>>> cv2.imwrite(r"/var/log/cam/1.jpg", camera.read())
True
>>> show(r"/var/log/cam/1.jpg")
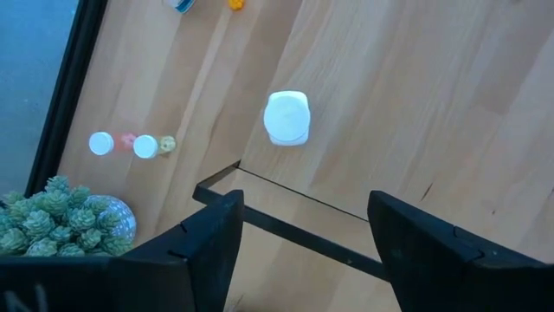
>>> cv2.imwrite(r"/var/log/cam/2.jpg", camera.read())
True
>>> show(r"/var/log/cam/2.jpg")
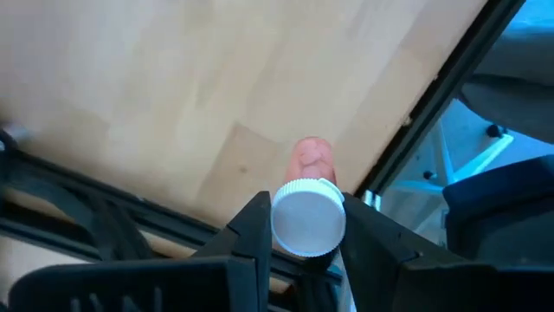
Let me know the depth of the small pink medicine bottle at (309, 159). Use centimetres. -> approximately 13.6 cm
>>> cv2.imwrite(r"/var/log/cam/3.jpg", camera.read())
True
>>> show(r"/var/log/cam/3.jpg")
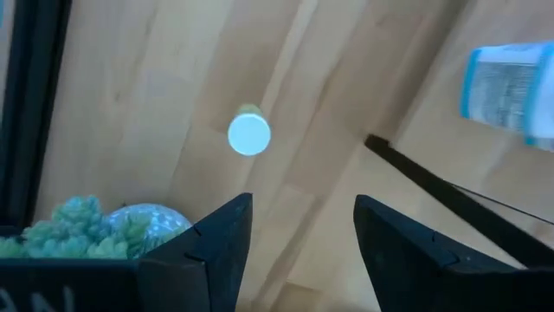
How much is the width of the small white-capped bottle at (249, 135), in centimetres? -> approximately 2.7 cm
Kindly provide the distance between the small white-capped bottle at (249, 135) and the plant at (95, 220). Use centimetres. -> approximately 10.8 cm
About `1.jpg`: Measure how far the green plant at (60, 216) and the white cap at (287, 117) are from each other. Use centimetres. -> approximately 26.7 cm
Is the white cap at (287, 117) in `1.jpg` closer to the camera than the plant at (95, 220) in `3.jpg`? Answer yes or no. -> no
